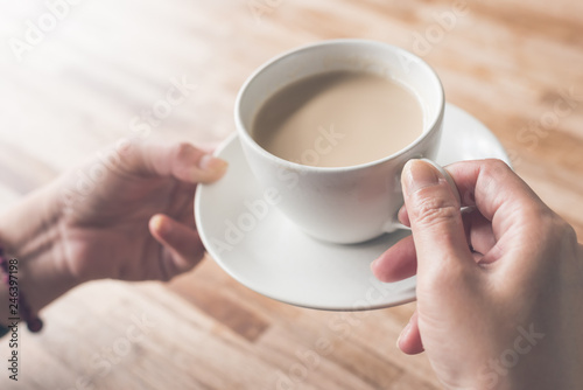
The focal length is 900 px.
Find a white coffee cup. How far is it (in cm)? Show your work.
Pixel: (351, 185)
Opposite edges: (323, 238), (358, 40)
Size in pixels = √((358 - 323)² + (238 - 40)²) = 201 px
Physical size ≈ 9.3 cm
Depth = focal length × physical size / size in pixels = 900 × 9.3 / 201 = 41.6 cm
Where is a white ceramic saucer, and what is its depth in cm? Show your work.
Pixel: (307, 256)
Opposite edges: (213, 258), (507, 160)
Size in pixels = √((507 - 213)² + (258 - 160)²) = 310 px
Physical size ≈ 14.9 cm
Depth = focal length × physical size / size in pixels = 900 × 14.9 / 310 = 43.3 cm
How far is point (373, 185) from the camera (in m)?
0.396
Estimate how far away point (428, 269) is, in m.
0.367
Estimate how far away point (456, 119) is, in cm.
46.2
